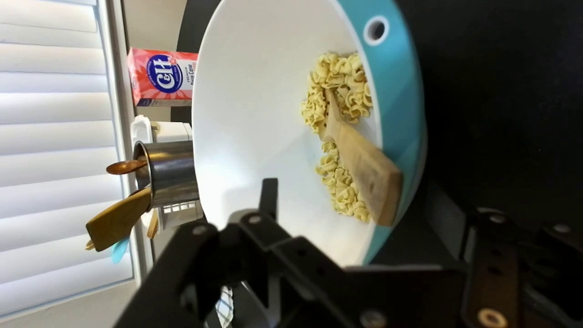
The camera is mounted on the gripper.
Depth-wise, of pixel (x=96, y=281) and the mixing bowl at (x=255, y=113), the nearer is the mixing bowl at (x=255, y=113).
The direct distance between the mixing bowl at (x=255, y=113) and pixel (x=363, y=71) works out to 14.5 centimeters.
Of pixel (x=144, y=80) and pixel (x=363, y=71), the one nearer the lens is pixel (x=363, y=71).
